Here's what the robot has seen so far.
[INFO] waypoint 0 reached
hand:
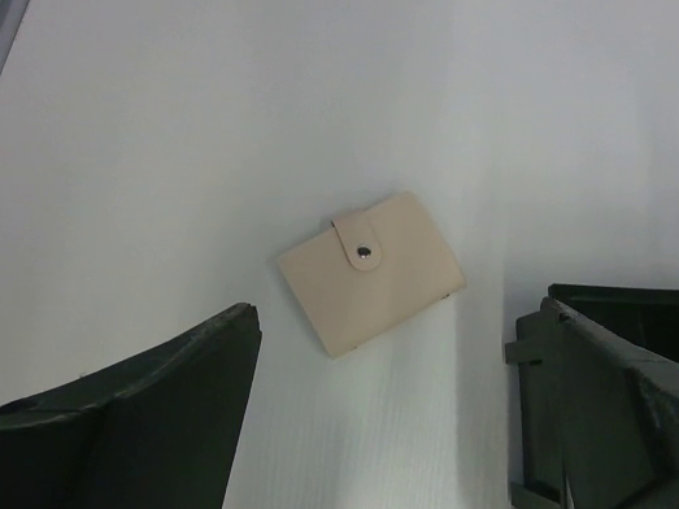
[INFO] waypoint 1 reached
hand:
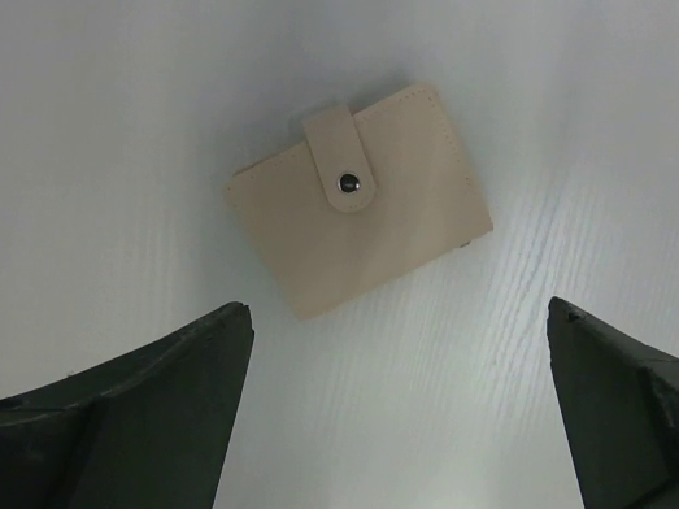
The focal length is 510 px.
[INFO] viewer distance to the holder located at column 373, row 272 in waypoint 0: 338 mm.
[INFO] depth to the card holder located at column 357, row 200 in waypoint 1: 227 mm.
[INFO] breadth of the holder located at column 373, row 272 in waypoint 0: 107 mm.
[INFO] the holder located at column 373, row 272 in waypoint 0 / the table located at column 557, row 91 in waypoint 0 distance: 223 mm.
